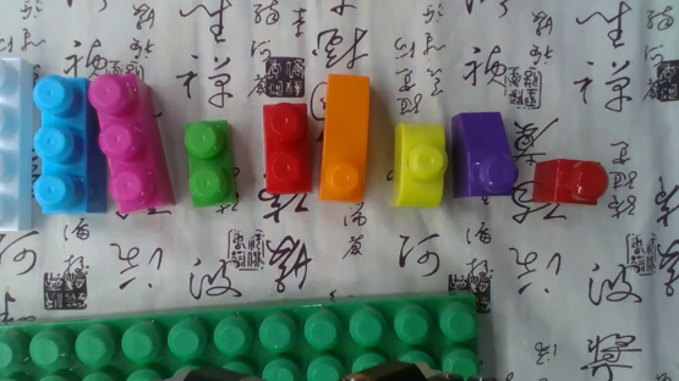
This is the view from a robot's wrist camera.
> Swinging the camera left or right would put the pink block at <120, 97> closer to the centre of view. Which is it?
left
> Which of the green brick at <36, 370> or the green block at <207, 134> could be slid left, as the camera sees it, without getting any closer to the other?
the green brick
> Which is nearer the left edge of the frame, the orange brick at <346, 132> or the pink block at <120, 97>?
the pink block
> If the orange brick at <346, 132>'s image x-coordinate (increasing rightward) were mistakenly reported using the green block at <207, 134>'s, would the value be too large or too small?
too small
